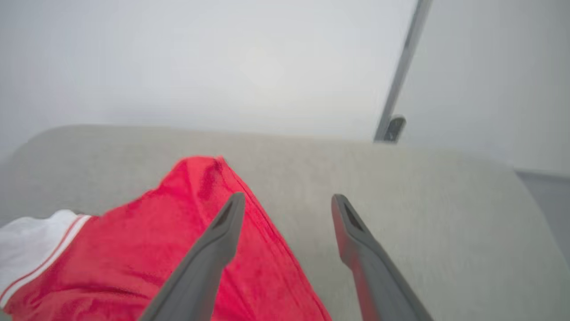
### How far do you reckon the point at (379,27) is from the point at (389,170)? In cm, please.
Roughly 27.5 centimeters

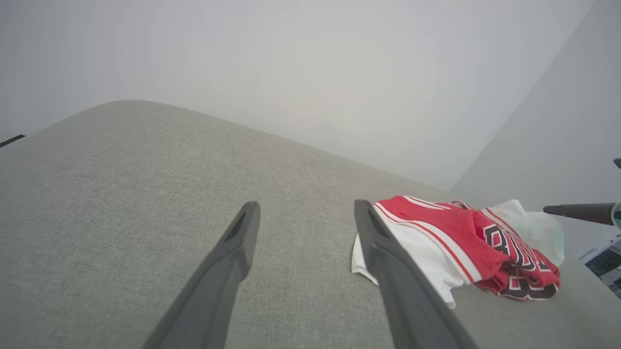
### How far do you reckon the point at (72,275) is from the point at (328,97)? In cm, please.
Roughly 57.4 centimeters

